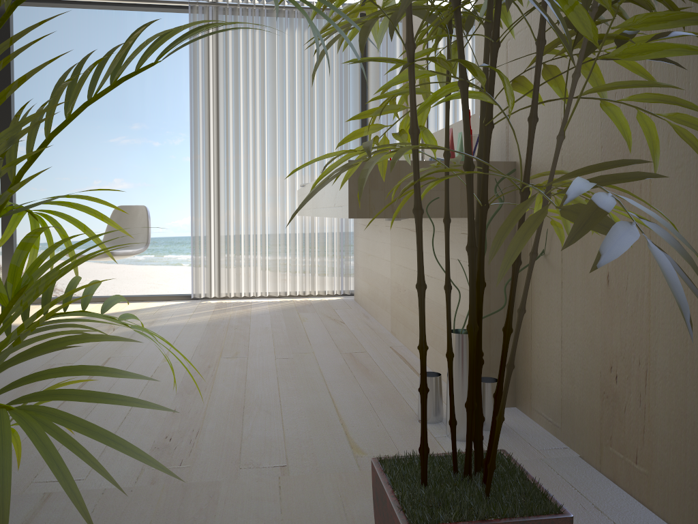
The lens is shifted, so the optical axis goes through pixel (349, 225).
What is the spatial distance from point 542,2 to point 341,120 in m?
3.71

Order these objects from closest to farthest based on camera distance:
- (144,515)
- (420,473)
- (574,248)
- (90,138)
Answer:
1. (420,473)
2. (144,515)
3. (574,248)
4. (90,138)

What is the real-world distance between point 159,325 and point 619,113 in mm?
2973

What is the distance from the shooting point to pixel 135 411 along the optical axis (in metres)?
1.89

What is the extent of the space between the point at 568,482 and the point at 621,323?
0.38 metres

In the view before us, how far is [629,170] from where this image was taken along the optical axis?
1313mm

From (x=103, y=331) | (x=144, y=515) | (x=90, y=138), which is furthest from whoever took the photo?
(x=90, y=138)

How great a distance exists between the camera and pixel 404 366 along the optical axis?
2415 millimetres

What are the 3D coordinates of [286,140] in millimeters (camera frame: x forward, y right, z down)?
(4252, -439, -597)

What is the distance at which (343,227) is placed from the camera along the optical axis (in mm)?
4367

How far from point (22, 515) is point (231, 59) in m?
3.45

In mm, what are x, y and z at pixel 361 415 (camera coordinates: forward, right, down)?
(1838, 38, 577)

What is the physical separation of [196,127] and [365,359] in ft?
7.62

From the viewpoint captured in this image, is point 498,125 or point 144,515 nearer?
point 144,515

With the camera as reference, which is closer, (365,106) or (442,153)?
(442,153)

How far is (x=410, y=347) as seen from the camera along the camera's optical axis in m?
2.68

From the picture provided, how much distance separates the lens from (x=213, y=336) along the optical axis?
3038mm

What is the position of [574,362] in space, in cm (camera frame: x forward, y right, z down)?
(155, 58, 35)

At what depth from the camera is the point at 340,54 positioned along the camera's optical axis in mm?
4287

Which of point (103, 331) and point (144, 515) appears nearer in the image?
point (144, 515)

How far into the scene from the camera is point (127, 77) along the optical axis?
0.67 meters

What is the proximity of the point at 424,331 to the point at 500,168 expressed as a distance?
125 cm

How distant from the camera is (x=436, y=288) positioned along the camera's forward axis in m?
2.29
